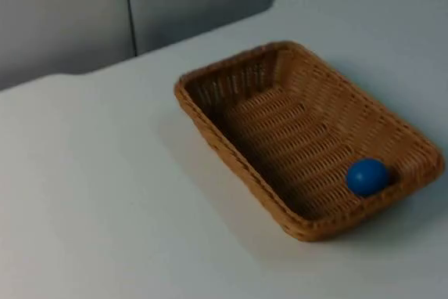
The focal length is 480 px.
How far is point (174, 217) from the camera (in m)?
0.544
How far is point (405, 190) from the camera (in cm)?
48.7
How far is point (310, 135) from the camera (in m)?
0.615
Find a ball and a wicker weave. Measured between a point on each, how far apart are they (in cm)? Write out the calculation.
Ball: pixel (367, 179), depth ≈ 51.6 cm
Wicker weave: pixel (288, 124), depth ≈ 63.0 cm
Gap across the image ≈ 9.8 cm
Depth gap = 63.0 − 51.6 = 11.4 cm
Total distance = √(gap across the image² + depth gap²) = √(9.8² + 11.4²) = 15.0 cm
